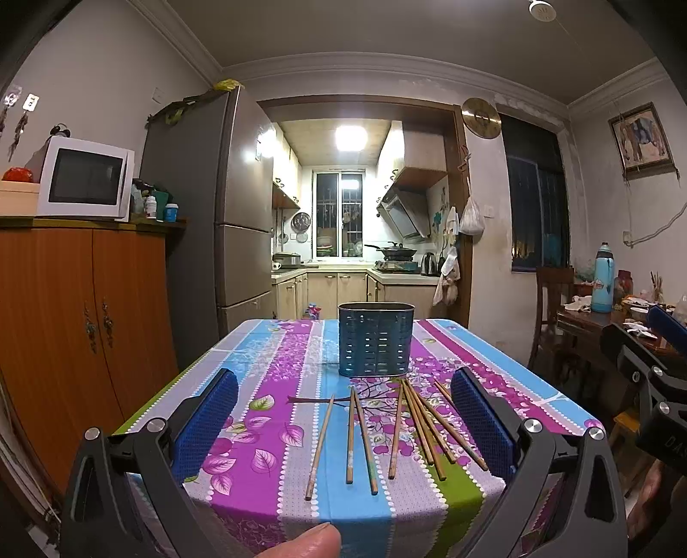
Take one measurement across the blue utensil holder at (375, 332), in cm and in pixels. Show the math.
Actual size ≈ 14.1 cm
Edges: (339, 339), (410, 339)
Size in pixels = 410 − 339 = 71 px
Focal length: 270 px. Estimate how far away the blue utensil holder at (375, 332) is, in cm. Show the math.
Distance = focal length × actual size ÷ size in pixels = 270 × 14.1 ÷ 71 = 53.6 cm
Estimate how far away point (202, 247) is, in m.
1.003
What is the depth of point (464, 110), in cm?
146.7
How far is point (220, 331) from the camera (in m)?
1.046
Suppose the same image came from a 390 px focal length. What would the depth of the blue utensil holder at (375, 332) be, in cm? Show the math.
Distance = focal length × actual size ÷ size in pixels = 390 × 14.1 ÷ 71 = 77.5 cm
